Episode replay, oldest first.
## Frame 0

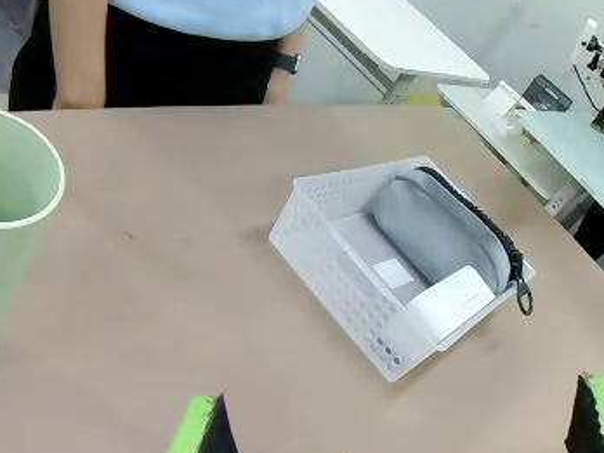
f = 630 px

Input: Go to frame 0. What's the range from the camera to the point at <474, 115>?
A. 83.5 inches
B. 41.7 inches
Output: A.
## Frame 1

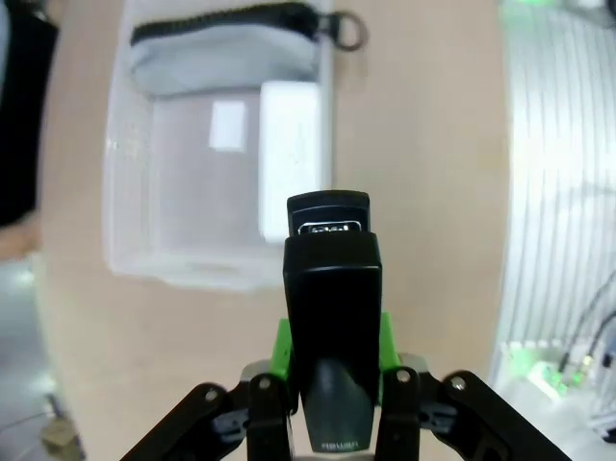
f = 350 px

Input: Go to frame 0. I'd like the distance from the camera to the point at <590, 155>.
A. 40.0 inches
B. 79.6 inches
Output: B.
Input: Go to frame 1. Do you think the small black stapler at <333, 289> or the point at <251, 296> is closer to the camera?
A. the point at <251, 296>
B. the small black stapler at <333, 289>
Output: B.
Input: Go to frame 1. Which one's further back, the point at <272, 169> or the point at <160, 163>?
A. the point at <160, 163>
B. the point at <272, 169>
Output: A.
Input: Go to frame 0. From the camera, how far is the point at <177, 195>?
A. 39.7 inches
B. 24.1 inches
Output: B.
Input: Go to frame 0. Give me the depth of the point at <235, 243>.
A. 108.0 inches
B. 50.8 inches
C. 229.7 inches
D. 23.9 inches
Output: D.
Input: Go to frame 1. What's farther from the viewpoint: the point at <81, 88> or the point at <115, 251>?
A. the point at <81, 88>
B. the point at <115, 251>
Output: A.
